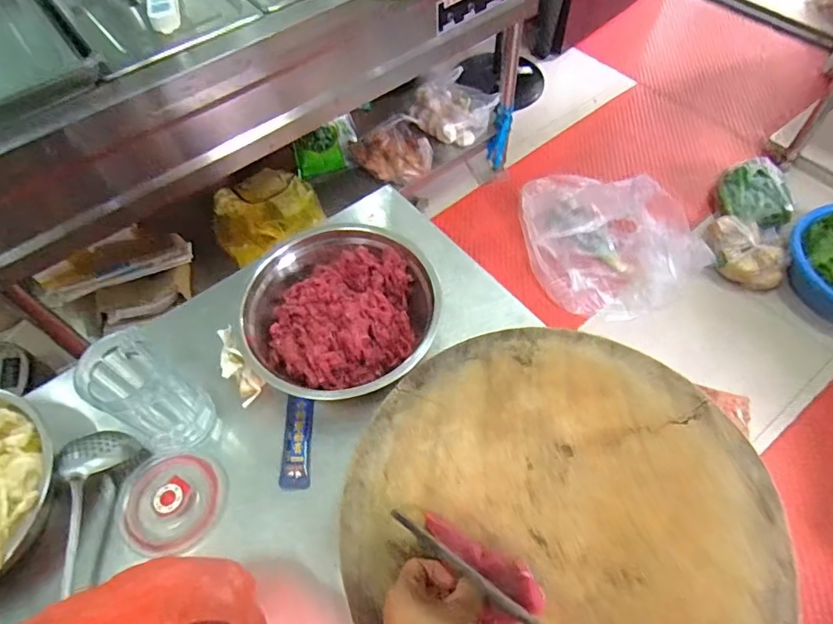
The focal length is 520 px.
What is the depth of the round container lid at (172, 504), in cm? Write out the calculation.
Opposite edges: (118, 502), (225, 502)
Physical size: about 10.5 cm
Apparent size = 225 - 118 = 107 px
Distance from the camera = focal length * physical size / apparent size = 520 * 10.5 / 107 = 51.0 cm
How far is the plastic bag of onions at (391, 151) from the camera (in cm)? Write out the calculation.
Opposite edges: (366, 171), (423, 133)
Physical size: about 21.0 cm
Apparent size = sqrt((423 - 366)^2 + (171 - 133)^2) = 69 px
Distance from the camera = focal length * physical size / apparent size = 520 * 21.0 / 69 = 158.3 cm
